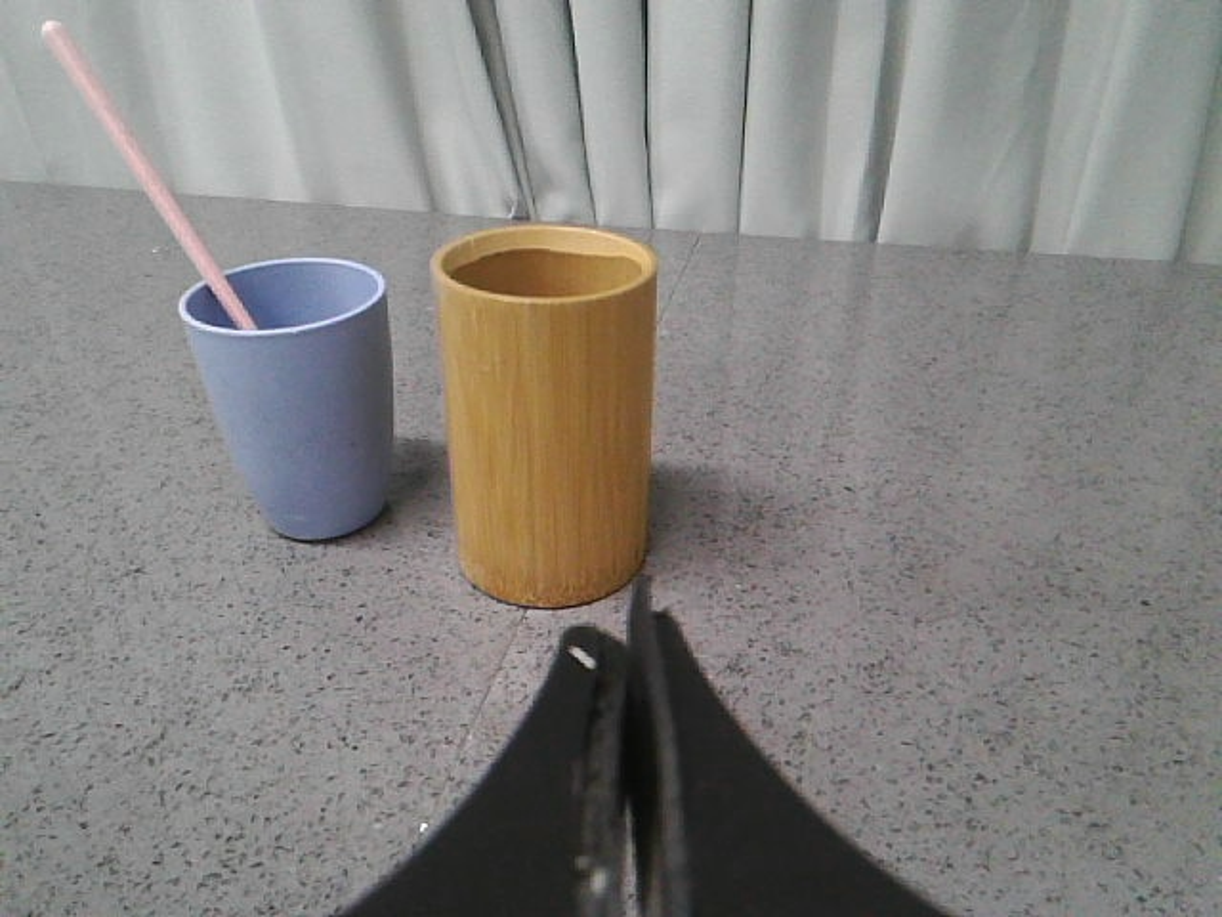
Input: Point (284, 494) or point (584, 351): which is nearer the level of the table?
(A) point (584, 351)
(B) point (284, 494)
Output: (B)
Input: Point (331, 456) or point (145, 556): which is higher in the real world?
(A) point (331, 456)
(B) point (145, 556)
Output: (A)
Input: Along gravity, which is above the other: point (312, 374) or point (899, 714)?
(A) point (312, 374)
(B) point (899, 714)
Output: (A)
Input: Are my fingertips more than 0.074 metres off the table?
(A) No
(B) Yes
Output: (B)
